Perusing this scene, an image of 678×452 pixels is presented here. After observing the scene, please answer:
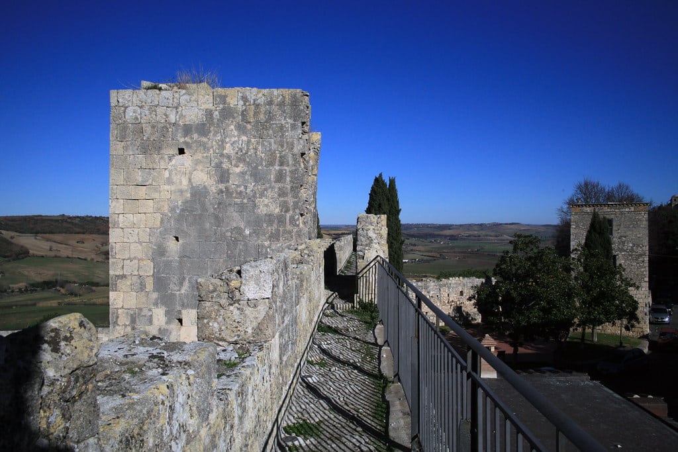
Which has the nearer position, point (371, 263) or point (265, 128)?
point (265, 128)

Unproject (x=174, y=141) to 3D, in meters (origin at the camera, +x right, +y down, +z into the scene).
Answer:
(-2.49, -1.28, 7.16)

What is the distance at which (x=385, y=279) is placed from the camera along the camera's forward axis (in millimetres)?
7266

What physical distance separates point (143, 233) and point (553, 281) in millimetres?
16763

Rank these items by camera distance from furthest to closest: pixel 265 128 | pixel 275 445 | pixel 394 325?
pixel 265 128, pixel 394 325, pixel 275 445

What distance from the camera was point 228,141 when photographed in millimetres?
7090

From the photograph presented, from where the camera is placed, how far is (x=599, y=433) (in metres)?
8.94

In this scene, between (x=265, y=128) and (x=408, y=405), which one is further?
(x=265, y=128)

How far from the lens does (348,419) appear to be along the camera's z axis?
13.7 feet

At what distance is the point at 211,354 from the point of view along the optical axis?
212 cm

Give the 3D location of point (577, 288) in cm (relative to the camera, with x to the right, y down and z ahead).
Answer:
(1018, 268, 2016)

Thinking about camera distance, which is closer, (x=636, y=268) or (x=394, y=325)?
(x=394, y=325)

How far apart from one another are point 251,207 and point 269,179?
509 millimetres

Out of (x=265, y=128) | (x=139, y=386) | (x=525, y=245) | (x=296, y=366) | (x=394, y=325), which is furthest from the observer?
(x=525, y=245)

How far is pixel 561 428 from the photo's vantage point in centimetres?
129

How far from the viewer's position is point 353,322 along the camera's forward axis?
8.27 metres

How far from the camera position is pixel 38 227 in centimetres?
1992

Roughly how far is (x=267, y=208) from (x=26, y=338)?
19.7ft

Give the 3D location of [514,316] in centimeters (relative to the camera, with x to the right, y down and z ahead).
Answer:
(716, 368, 1933)

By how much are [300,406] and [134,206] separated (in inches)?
180

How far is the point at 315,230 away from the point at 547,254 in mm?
14333

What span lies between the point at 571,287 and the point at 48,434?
70.2 feet

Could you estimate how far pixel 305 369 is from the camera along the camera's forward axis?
16.4ft
